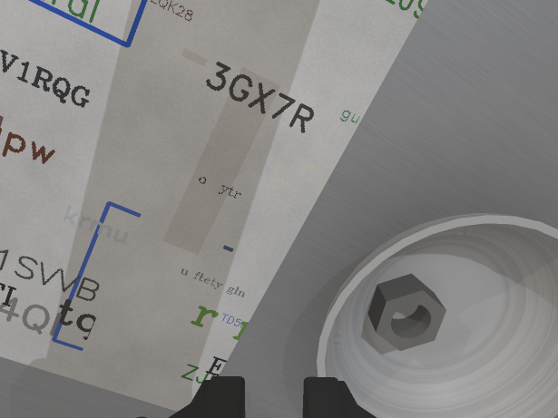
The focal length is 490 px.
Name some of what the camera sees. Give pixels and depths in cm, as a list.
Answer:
- bowl (479, 336): 22.0 cm
- nut (411, 325): 20.7 cm

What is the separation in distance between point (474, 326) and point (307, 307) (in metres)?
0.076

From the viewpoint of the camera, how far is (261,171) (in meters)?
0.187

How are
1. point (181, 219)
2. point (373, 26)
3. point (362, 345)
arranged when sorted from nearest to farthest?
point (373, 26), point (181, 219), point (362, 345)

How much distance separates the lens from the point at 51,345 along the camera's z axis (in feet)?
0.684

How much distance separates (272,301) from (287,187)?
2.05 inches

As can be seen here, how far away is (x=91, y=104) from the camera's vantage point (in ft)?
0.566

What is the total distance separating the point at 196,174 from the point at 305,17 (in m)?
0.068

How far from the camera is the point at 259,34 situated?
16.8cm

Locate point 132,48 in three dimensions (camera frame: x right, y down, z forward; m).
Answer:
(-0.050, -0.054, 0.167)

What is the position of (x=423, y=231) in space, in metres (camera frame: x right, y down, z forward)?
(0.048, 0.008, 0.164)

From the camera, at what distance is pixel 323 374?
18.4cm

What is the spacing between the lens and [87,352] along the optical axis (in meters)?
0.211

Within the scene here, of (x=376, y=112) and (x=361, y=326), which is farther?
(x=361, y=326)

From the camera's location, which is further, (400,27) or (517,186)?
(517,186)

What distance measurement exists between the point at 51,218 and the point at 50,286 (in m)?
0.030

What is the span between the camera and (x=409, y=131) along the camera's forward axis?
0.186 metres

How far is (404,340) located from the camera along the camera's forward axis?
0.658 ft
